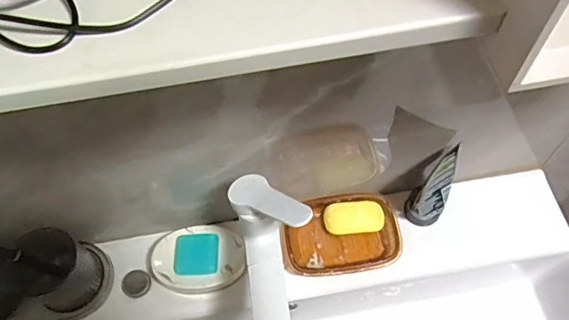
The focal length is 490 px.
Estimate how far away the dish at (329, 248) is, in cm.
63.8
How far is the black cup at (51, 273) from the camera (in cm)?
60.2
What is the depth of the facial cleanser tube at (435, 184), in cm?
61.6
